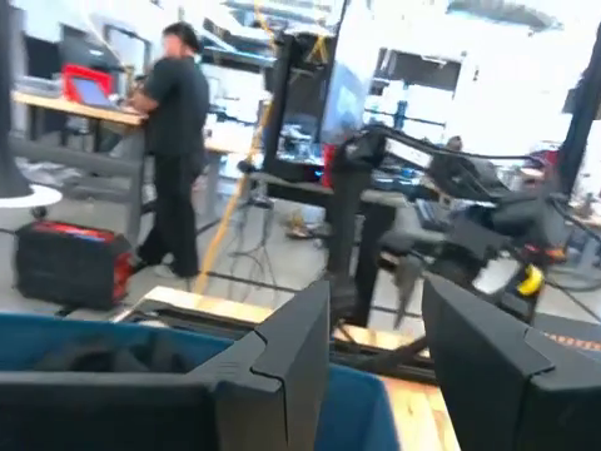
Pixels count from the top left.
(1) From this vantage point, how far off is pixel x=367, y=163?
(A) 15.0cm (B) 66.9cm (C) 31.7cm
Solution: B
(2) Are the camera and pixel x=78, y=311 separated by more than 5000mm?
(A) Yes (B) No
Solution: B
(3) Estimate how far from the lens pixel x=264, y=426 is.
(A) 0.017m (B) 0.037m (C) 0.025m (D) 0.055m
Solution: D
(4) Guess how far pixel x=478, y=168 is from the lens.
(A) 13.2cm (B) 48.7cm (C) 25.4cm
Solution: B
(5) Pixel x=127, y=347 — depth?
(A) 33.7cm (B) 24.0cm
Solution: A
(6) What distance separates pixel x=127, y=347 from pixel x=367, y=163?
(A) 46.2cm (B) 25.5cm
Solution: A
